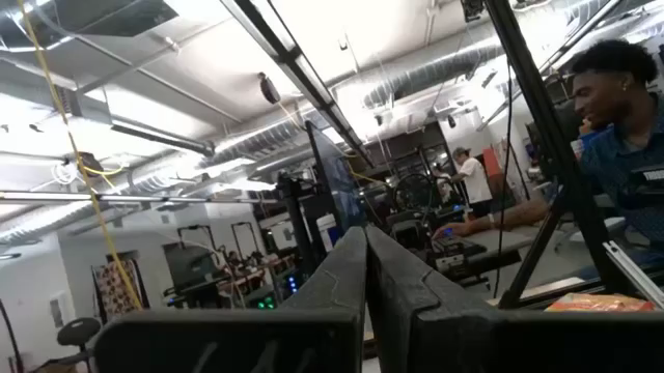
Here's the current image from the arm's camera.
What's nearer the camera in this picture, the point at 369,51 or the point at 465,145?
The point at 369,51.
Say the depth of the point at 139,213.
535 cm.
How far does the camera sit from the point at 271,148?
471 cm.
